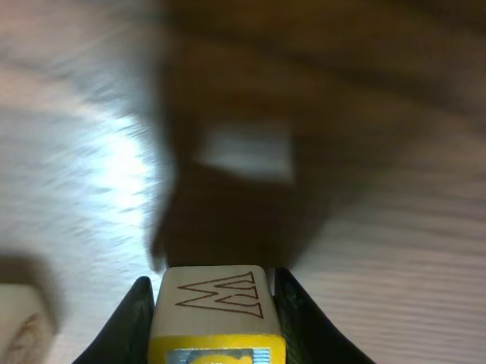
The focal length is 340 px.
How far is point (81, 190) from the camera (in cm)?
8.9
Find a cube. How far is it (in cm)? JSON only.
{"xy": [214, 324], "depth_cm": 7.4}
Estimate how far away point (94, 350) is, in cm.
5.8
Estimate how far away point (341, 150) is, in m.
0.077
